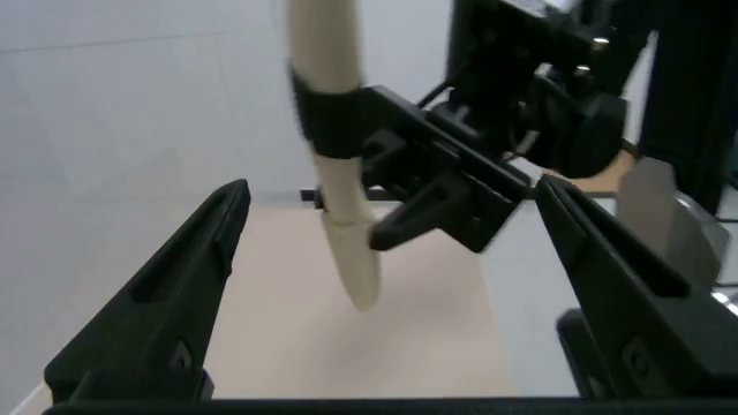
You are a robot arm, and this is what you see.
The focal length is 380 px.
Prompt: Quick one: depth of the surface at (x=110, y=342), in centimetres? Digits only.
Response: 6.9

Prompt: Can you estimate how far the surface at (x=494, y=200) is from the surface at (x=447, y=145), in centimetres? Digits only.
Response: 4.1

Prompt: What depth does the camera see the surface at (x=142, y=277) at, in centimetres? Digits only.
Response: 8.3

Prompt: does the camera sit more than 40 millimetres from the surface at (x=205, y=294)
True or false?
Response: True

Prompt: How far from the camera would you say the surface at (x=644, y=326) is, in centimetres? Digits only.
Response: 7.9

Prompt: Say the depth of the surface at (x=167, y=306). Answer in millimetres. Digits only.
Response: 77

